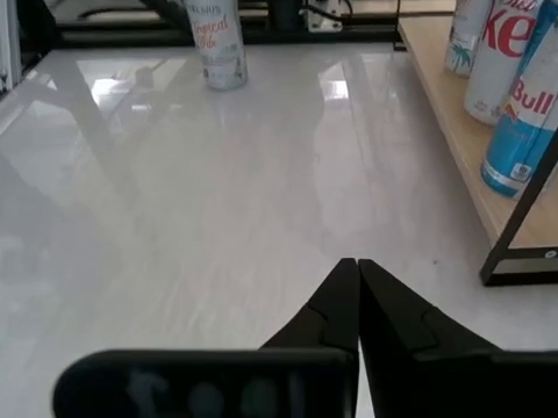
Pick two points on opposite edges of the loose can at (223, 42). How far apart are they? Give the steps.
Physical size ~ 5.4 cm
Endpoints: (196, 46), (242, 40)
Size in the image = sqrt((242 - 196)**2 + (46 - 40)**2) = 46 px
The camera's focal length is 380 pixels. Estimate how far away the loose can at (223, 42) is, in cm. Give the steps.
Distance = focal length * physical size / size in the image = 380 * 5.4 / 46 = 44.6 cm
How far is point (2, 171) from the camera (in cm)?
37.9
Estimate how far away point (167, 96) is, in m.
0.47
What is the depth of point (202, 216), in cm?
33.5
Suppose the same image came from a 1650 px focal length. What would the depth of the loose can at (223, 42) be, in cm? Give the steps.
Distance = focal length * physical size / size in the image = 1650 * 5.4 / 46 = 193.7 cm
